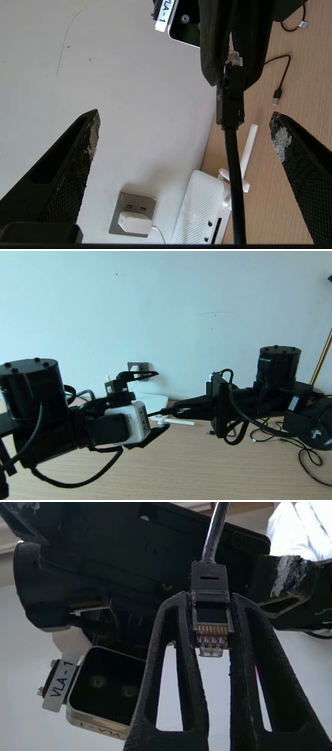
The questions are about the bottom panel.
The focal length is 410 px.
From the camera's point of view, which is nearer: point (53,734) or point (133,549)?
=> point (133,549)
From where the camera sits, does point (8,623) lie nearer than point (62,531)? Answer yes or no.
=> no
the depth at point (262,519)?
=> 256 cm
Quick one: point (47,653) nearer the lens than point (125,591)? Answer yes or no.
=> no
